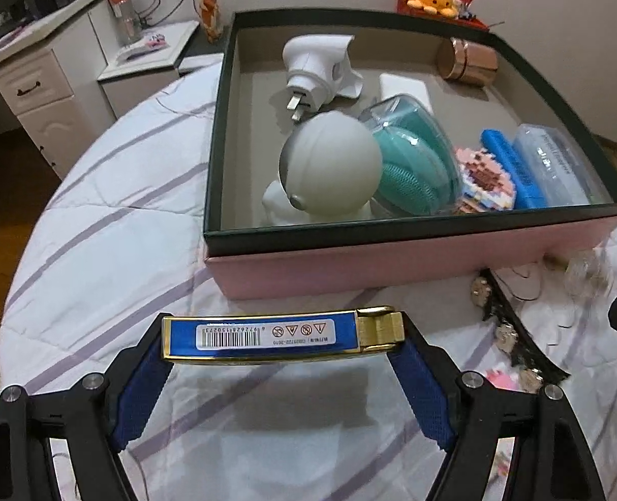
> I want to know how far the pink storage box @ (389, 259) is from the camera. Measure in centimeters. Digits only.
13.0
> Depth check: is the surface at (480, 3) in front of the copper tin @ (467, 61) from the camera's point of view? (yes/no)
no
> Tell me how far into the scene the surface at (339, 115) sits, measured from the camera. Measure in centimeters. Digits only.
12.2
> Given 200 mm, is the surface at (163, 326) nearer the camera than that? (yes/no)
yes
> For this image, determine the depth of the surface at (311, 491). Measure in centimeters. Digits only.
10.8
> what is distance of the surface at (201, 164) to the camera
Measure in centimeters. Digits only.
19.3
